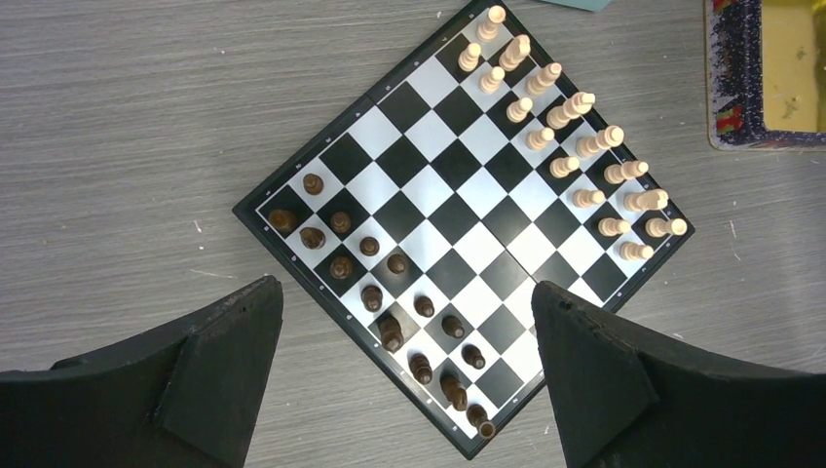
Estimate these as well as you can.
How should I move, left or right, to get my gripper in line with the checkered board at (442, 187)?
Right
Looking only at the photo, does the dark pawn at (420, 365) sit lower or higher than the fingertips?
Lower
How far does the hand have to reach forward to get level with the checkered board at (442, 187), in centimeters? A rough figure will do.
17 cm
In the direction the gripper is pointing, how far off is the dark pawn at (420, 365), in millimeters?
48 mm
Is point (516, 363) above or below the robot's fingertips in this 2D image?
Below
